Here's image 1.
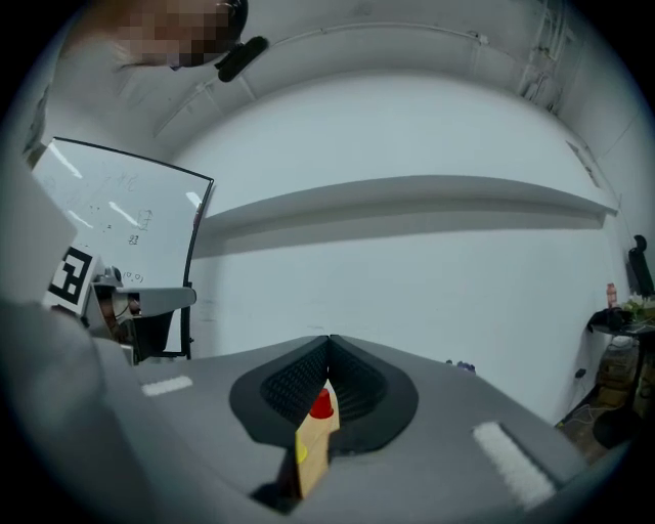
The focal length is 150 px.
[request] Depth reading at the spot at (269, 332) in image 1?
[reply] The spot at (269, 332) in image 1 sits 588mm from the camera.
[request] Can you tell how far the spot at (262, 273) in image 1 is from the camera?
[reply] Seen from the camera, the spot at (262, 273) in image 1 lies at a depth of 665mm.
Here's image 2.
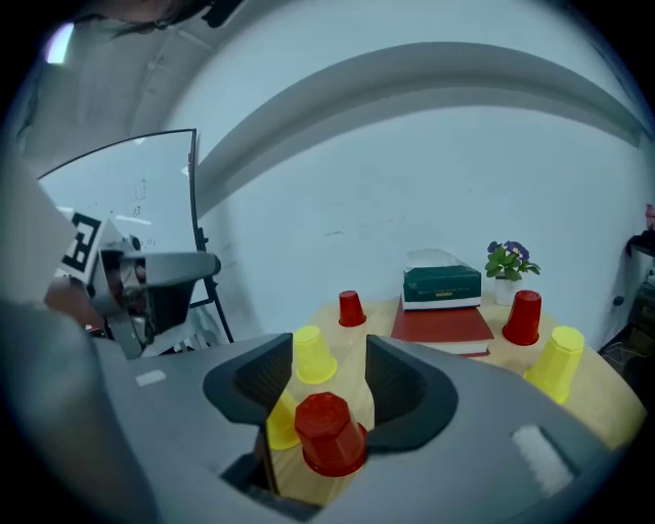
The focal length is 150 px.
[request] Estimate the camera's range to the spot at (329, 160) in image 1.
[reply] In camera coordinates, the spot at (329, 160) in image 1 has a depth of 542mm.
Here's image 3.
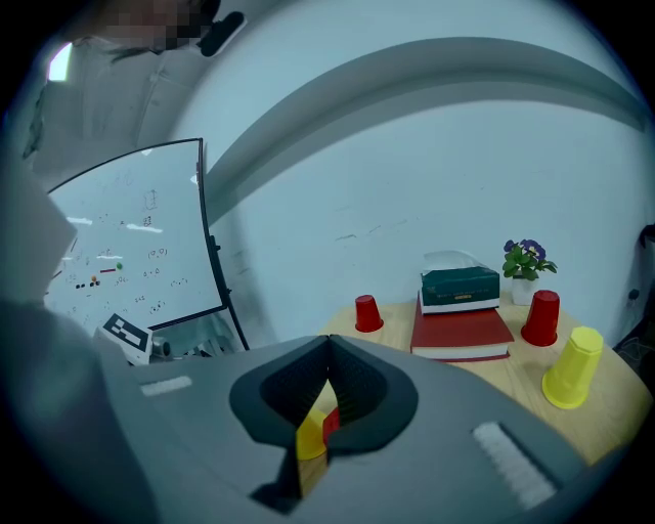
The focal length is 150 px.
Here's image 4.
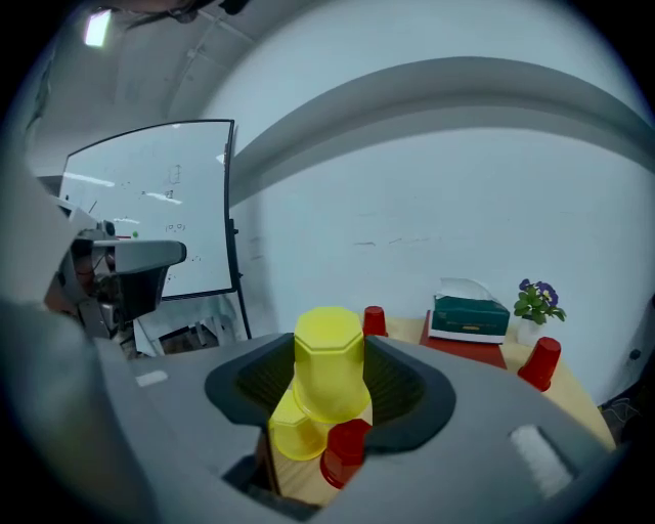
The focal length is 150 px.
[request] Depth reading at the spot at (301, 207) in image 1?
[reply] The spot at (301, 207) in image 1 is at a depth of 637mm.
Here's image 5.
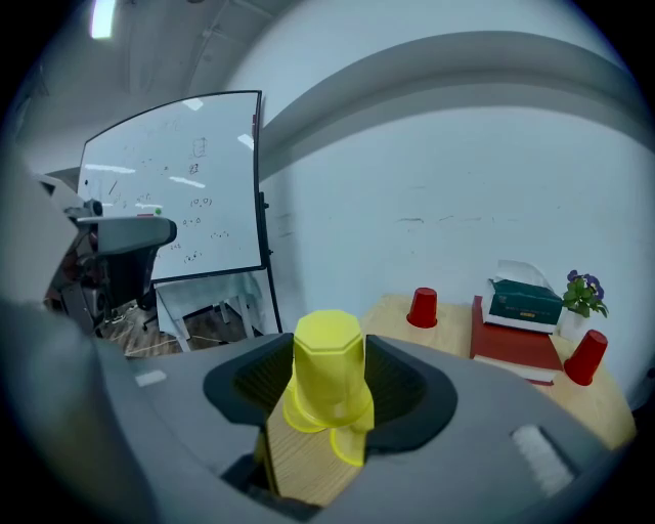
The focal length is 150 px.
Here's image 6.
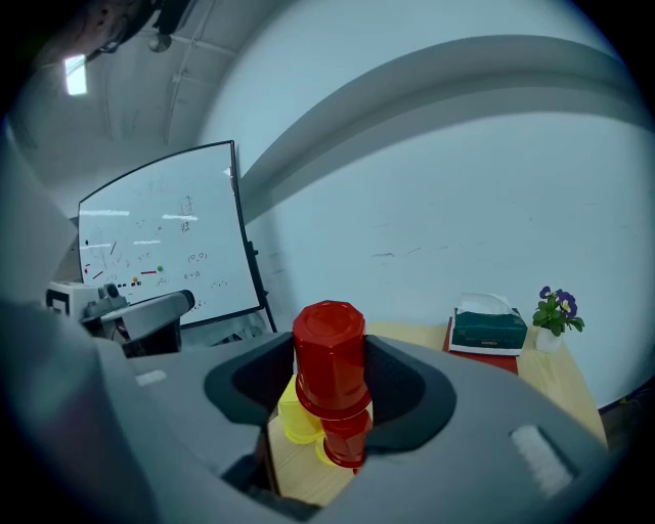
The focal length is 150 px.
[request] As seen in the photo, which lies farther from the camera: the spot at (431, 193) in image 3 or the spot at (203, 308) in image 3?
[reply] Between the spot at (431, 193) in image 3 and the spot at (203, 308) in image 3, the one lying at greater depth is the spot at (203, 308) in image 3.
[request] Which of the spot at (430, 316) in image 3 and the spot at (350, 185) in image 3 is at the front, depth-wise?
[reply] The spot at (430, 316) in image 3 and the spot at (350, 185) in image 3 differ in depth, and the closer of them is the spot at (430, 316) in image 3.
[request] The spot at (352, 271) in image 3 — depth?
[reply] The distance from the camera to the spot at (352, 271) in image 3 is 525mm.
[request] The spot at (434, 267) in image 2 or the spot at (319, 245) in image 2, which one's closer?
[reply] Of the spot at (319, 245) in image 2 and the spot at (434, 267) in image 2, the lower depth value goes to the spot at (434, 267) in image 2.
